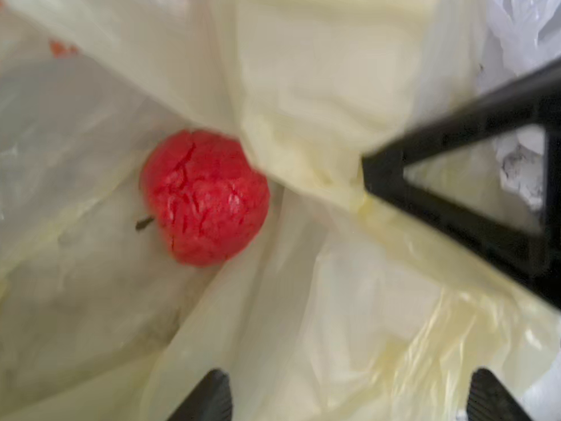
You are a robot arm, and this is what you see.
Measured from the camera, the red apple at (x=206, y=197) is 19.7 cm away.
The estimated distance from the point at (x=60, y=345) to the red apple at (x=206, y=197) is 9.5 cm.
Compared with the point at (x=536, y=291), the point at (x=94, y=232) is farther from the lens by 12.3 cm.
In this image, the depth of the point at (x=219, y=237) is roughly 20.4 cm.
